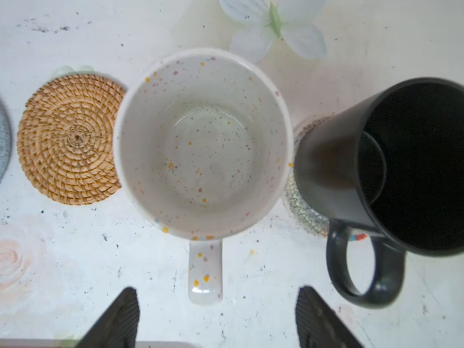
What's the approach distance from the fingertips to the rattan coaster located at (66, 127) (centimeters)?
Only counting the approach direction, the rattan coaster located at (66, 127) is forward of the fingertip plane by 15.0 centimeters.
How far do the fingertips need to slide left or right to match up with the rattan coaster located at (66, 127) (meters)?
The horizontal offset in the image from the tool tip to the rattan coaster located at (66, 127) is 0.128 meters left.
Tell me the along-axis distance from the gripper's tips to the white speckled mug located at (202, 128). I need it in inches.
Along the gripper's pointing direction, the white speckled mug located at (202, 128) lies ahead of the fingertips by 5.5 inches.
